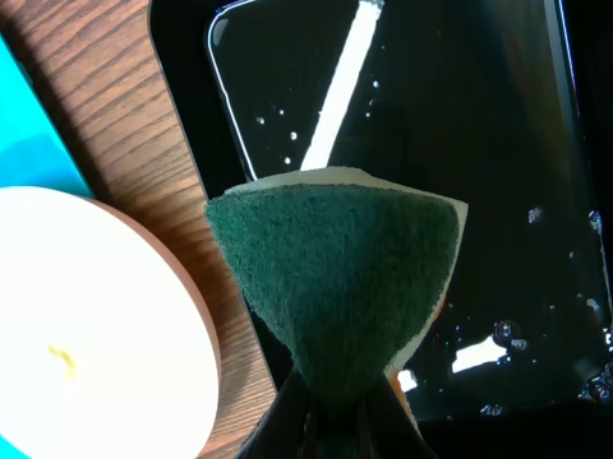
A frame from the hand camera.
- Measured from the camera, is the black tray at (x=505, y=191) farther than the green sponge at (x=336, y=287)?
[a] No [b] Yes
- b
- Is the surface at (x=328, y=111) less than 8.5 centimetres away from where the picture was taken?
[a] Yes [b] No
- b
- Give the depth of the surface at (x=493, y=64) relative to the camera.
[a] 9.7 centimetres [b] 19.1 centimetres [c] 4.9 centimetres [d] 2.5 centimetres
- b
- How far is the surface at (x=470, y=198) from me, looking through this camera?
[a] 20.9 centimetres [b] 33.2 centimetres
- a
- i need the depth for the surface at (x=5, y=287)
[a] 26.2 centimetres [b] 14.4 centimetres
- a
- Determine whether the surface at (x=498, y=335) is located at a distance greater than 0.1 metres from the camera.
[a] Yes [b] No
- a
